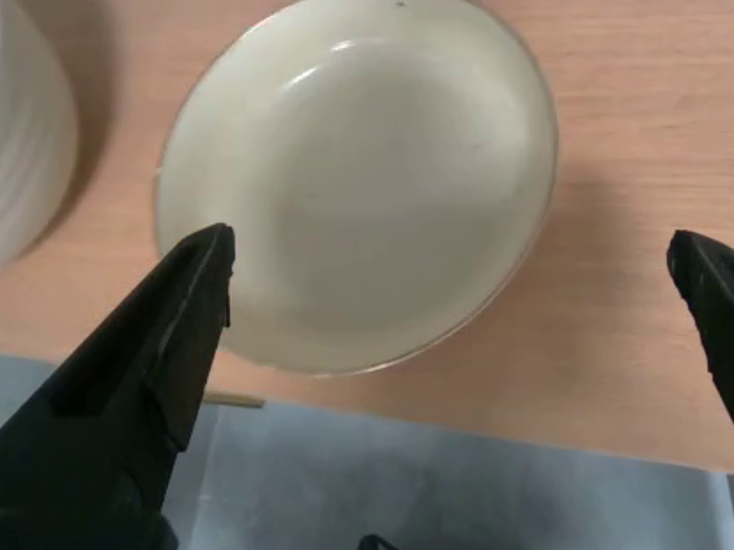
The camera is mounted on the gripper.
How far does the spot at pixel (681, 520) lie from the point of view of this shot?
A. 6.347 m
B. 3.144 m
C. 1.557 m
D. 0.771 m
D
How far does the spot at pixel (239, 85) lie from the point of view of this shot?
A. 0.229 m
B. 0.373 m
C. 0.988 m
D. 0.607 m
A
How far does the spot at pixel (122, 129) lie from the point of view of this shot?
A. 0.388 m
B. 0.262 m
B
